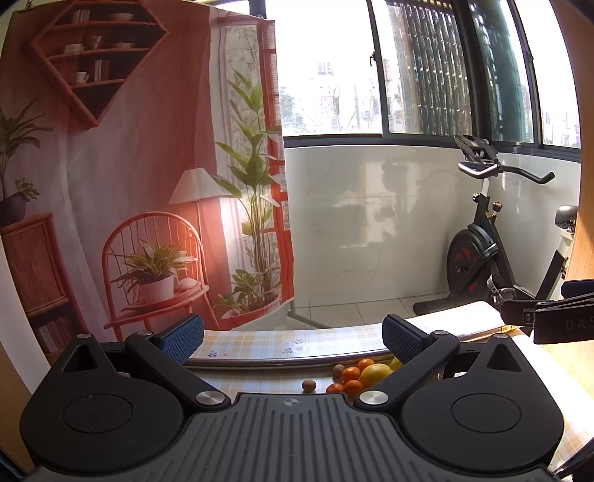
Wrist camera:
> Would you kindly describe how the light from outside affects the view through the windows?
The daylight is so bright that the view through the windows is largely washed out.
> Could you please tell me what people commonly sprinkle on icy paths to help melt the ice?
Salt
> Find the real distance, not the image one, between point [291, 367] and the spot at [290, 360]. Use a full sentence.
Point [291, 367] and the spot at [290, 360] sit about 17mm from each other.
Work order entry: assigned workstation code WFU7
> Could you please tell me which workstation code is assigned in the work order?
The assigned workstation code is WFU7.
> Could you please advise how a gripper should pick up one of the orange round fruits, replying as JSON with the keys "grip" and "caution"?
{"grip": "close gently around the sides of a single fruit", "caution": "avoid squeezing hard or knocking the neighbouring fruit so they roll away"}
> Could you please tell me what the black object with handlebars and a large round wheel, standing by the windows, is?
An exercise bike
